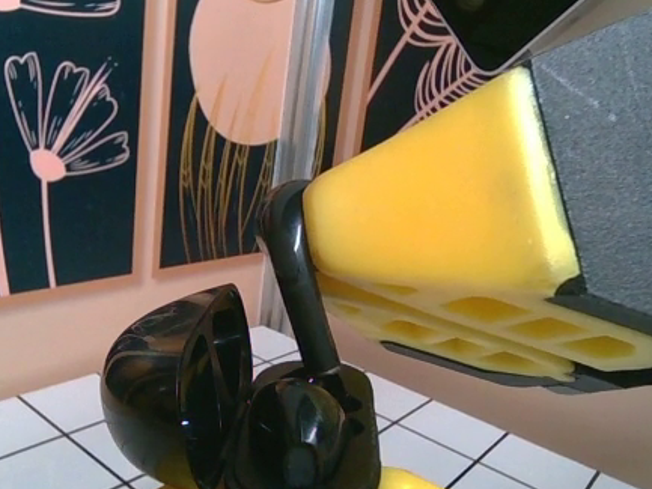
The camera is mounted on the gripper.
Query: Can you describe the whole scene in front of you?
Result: My gripper's yellow fingers reach in from the right and meet a shiny black earbud at an open black case, which also holds another earbud. The case is over a white surface with a dark grid of lines, with a bit of something yellow beneath it. Behind it are pinkish walls with dark panels of plant-like artwork and a vertical metal strip in the corner.
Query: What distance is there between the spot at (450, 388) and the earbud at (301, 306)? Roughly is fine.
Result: ~75 cm.
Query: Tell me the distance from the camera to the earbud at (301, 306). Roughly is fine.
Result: ~9 cm.
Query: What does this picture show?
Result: A gripper with yellow fingers is at the stem of a glossy black earbud above an open black charging case on a white tiled surface.
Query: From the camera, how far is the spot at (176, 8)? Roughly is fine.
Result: ~69 cm.
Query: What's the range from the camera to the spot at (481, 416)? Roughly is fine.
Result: ~78 cm.
